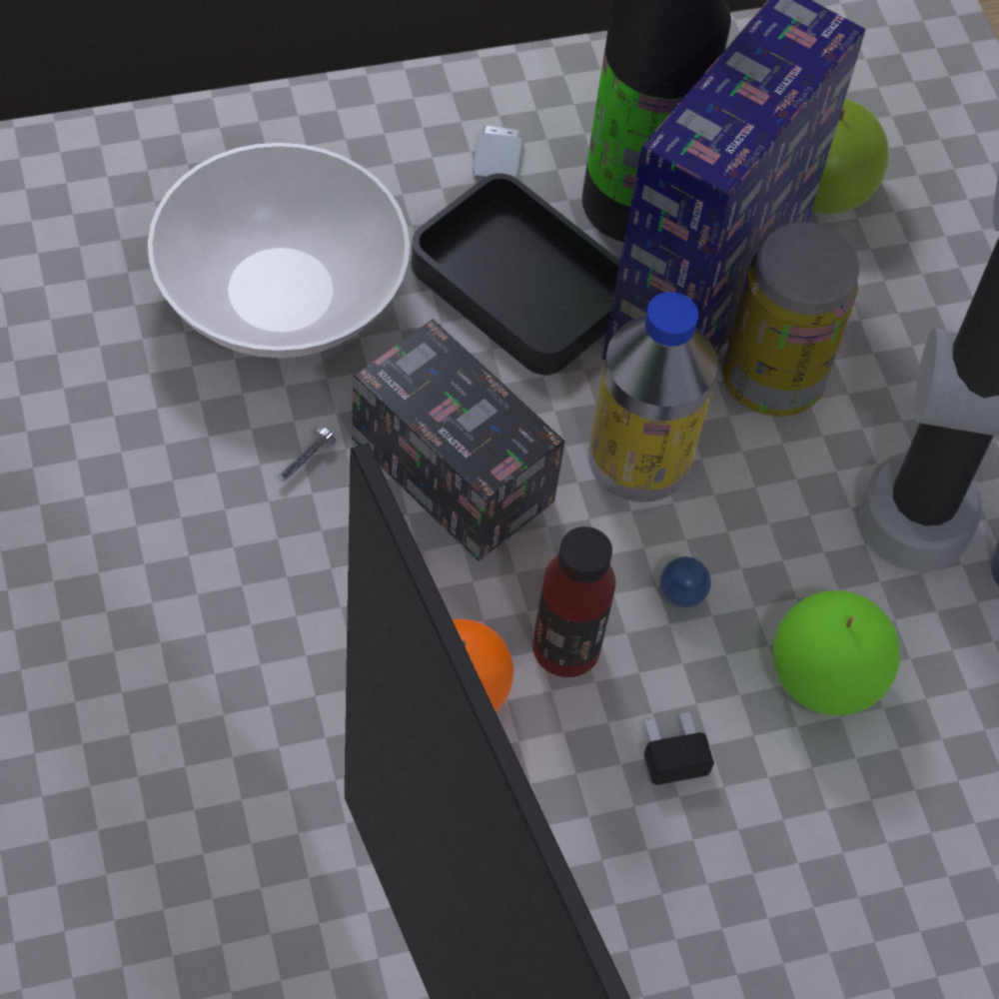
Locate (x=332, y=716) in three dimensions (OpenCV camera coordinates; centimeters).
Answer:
(-10.0, 13.0, 131.5)

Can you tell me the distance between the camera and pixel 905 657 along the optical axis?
136.2 cm

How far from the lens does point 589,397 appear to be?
1.447m

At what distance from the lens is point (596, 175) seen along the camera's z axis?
1.481m

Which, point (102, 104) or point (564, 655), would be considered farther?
point (102, 104)

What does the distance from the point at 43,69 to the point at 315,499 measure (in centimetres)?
58.0

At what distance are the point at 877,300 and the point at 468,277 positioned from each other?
0.282 m

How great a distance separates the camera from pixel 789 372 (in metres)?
1.398

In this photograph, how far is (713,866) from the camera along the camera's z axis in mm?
1282

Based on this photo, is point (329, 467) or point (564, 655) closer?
point (564, 655)

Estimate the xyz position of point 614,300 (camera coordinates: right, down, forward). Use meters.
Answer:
(0.074, -0.128, 1.406)

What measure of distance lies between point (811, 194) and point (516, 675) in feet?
1.275

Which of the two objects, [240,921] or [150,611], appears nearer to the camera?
[240,921]

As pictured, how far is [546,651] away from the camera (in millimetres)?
1322

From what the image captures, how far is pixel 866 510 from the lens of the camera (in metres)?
1.387

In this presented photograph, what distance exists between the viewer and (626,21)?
1.358 m

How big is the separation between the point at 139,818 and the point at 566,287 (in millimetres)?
469
